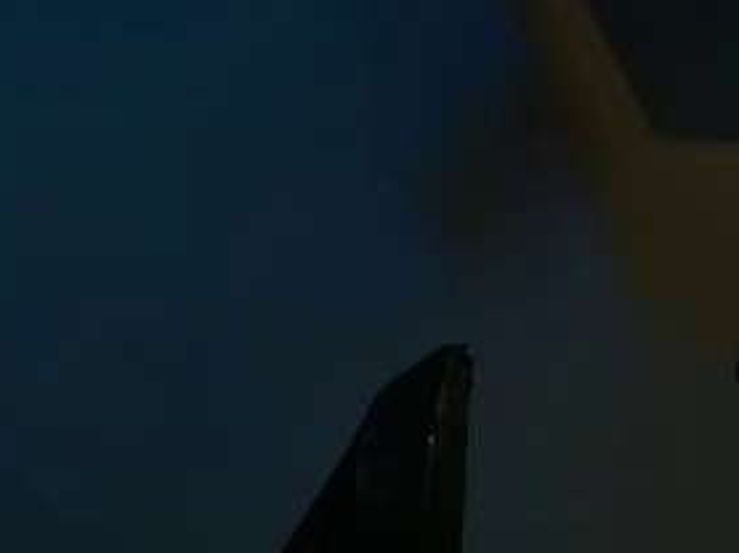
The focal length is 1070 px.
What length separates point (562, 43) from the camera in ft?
0.806

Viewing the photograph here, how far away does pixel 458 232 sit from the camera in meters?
0.239

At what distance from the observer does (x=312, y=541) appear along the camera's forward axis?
3.31 inches

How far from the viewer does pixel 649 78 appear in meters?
0.253
